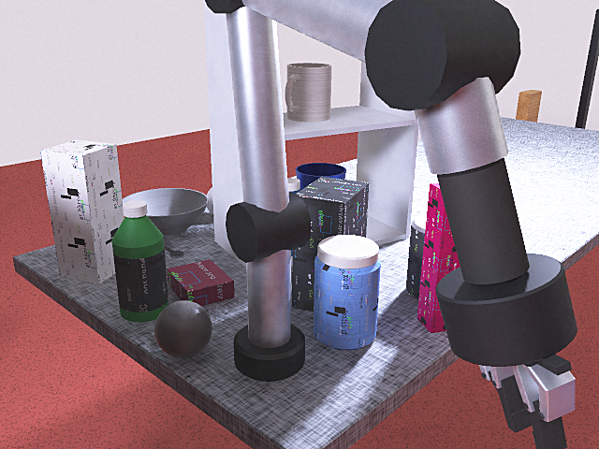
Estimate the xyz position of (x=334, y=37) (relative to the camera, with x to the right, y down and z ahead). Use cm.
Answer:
(2.5, -13.2, 41.1)

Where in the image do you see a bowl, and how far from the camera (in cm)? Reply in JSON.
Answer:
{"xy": [172, 206], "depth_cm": 113.9}

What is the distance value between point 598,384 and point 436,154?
86.50 inches

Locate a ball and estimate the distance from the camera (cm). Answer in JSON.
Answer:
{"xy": [182, 329], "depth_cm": 65.7}

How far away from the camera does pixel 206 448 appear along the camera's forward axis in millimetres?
1850

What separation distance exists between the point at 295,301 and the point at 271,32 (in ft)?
1.25

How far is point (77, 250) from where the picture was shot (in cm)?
86.1

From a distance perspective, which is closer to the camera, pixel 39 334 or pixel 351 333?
pixel 351 333

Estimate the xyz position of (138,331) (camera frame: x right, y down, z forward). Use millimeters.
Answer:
(-208, 138, 748)

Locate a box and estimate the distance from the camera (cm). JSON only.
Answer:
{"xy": [83, 207], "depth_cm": 82.8}

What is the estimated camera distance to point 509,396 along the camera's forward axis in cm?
41.1

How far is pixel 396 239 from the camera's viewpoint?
1.04m

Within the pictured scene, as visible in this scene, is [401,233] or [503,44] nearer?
[503,44]

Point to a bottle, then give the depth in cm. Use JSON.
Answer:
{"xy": [139, 265], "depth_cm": 74.1}

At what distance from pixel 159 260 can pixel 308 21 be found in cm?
42.3

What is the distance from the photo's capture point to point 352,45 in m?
0.39

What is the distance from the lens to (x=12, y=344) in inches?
94.24

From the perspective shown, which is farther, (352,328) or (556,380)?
(352,328)

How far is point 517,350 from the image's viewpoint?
1.146 feet

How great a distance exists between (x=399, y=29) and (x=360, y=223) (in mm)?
484

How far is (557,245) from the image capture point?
1027 millimetres
